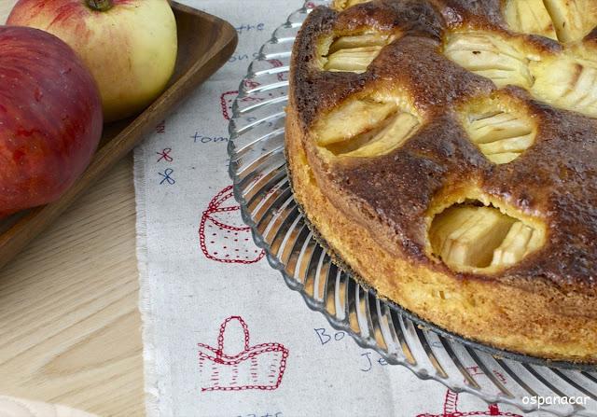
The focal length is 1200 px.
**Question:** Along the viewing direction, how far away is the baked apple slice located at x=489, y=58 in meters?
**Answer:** 0.64m.

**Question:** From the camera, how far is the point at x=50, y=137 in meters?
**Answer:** 0.61m.

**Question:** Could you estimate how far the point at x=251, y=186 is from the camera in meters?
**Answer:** 0.65m.

